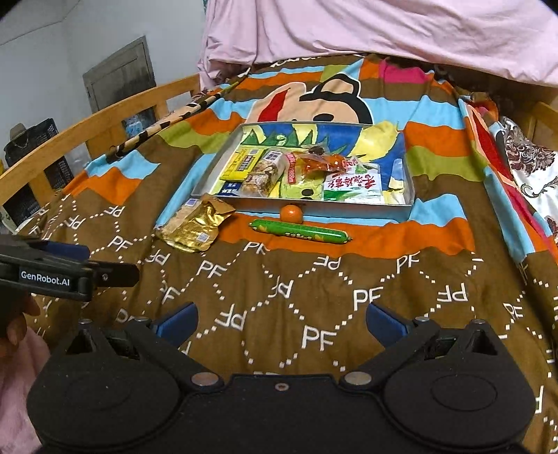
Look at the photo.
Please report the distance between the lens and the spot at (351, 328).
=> 9.3 inches
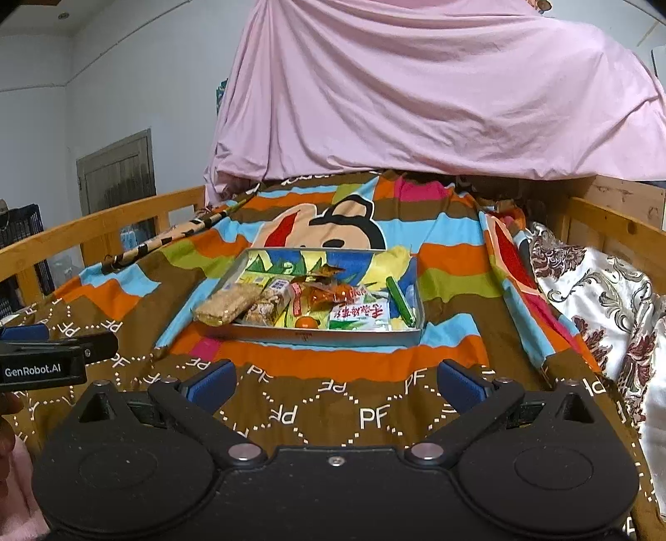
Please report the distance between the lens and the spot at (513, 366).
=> 12.9 inches
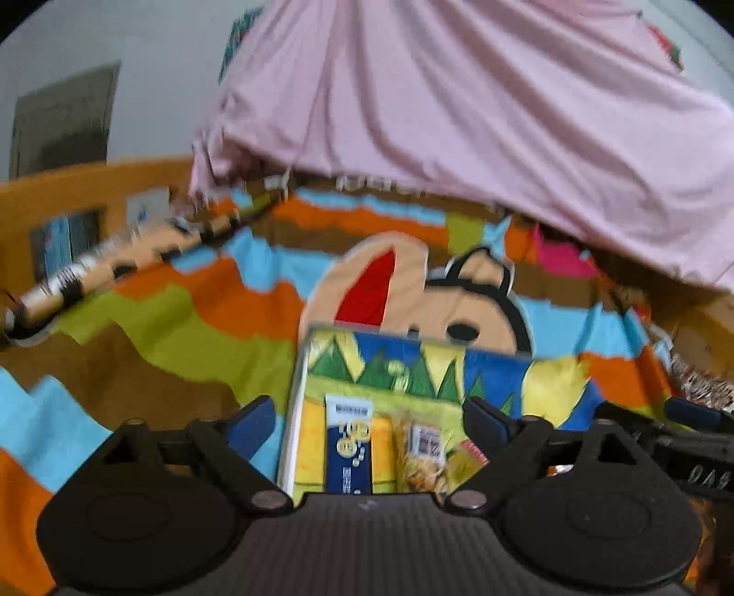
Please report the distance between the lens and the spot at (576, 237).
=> 21.5 inches
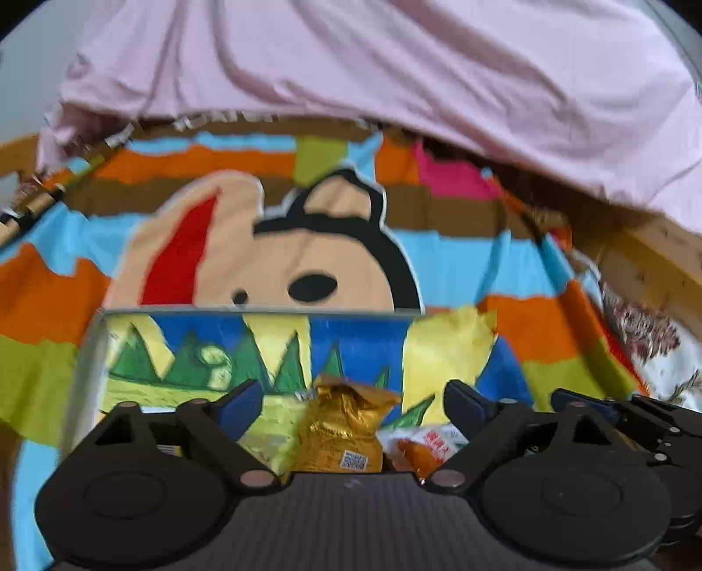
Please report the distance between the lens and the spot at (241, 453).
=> 2.7 inches
